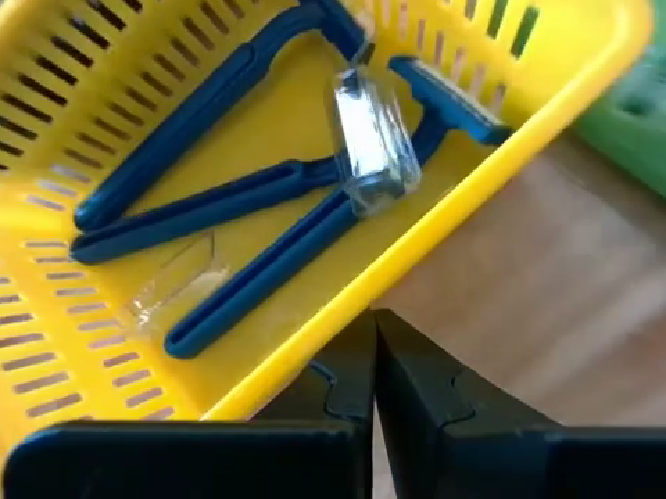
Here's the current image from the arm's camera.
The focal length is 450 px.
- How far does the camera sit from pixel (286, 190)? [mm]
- Around 140 mm.
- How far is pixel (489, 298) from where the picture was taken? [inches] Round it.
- Roughly 5 in from the viewpoint.
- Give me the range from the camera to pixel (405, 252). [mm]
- It's about 81 mm away.
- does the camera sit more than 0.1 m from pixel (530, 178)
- yes
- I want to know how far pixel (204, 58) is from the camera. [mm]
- Depth: 147 mm.
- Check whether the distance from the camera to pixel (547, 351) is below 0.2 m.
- yes
